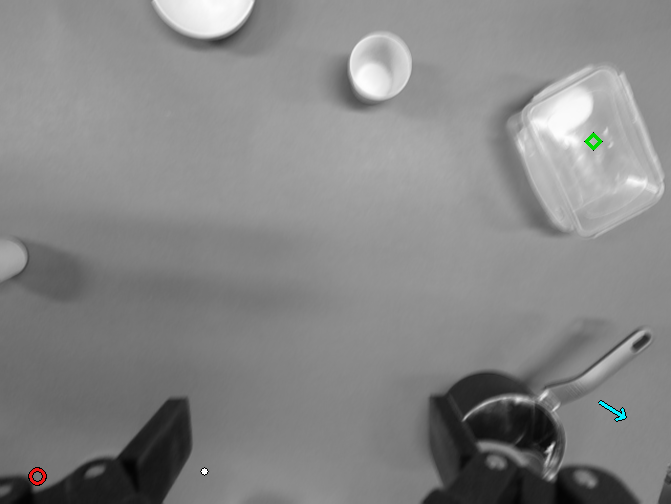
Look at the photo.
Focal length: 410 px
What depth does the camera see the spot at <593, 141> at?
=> roughly 532 millimetres
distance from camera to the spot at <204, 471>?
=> roughly 671 millimetres
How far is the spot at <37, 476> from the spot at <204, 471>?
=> roughly 275 millimetres
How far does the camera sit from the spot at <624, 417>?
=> roughly 670 millimetres
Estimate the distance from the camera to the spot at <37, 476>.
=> roughly 665 millimetres
